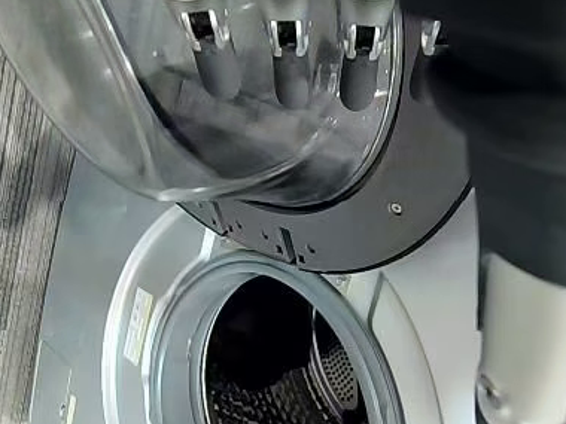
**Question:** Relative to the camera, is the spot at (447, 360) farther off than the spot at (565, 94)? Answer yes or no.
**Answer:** yes

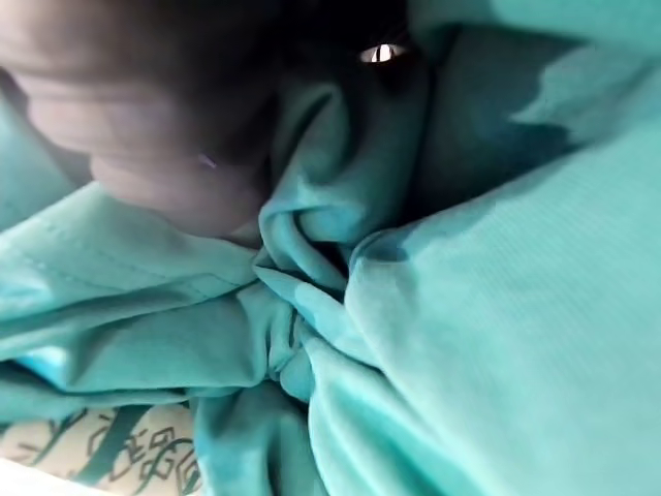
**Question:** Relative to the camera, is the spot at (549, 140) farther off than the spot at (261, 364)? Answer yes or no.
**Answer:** no

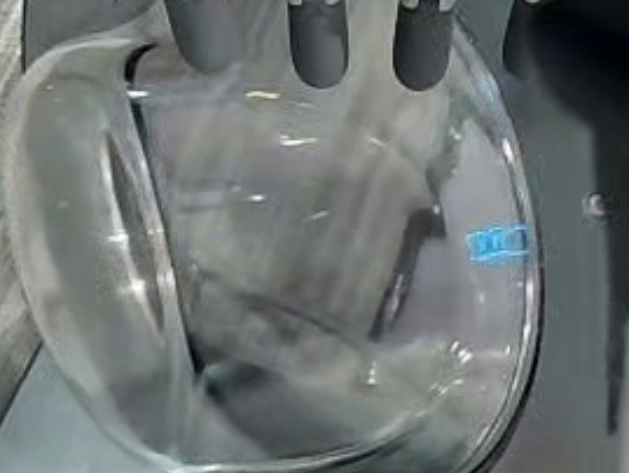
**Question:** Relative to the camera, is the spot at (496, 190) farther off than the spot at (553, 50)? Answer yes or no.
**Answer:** yes

